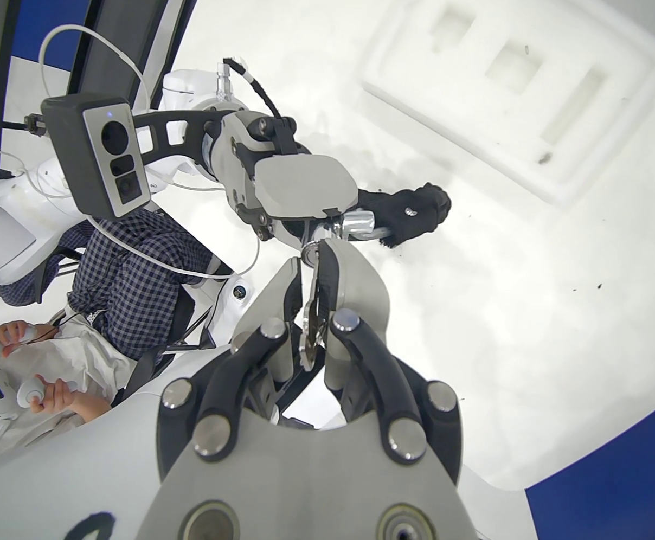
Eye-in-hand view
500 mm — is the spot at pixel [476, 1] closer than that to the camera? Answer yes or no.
Yes.

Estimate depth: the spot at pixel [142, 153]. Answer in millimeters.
179 mm.

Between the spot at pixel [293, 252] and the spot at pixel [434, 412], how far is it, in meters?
0.425 m.

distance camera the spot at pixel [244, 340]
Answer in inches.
3.2 in.

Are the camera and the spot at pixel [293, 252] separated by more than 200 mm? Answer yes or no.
Yes.

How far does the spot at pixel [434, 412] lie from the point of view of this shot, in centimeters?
6.7 cm.

